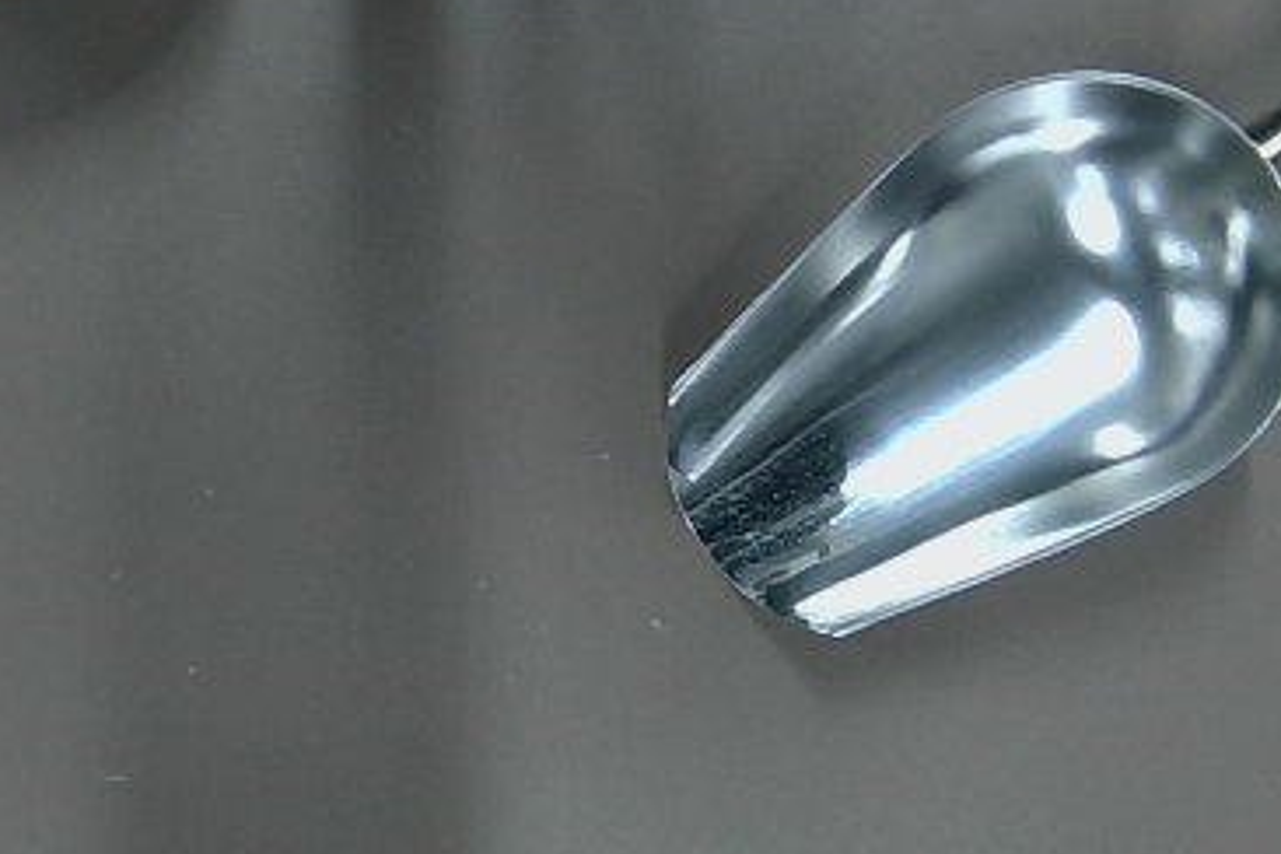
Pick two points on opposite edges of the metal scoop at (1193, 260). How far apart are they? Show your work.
Actual span ≈ 8.6 cm
Endpoints: (1100, 74), (1272, 418)
Apparent span = √((1272 - 1100)² + (418 - 74)²) = 385 px
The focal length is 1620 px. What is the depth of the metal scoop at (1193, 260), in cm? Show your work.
Distance from the camera = focal length × actual span / apparent span = 1620 × 8.6 / 385 = 36.2 cm
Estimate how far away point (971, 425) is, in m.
0.371
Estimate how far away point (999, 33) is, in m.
0.401
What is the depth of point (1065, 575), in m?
0.390
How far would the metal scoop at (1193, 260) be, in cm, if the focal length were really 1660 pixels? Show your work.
Distance from the camera = focal length × actual span / apparent span = 1660 × 8.6 / 385 = 37.1 cm
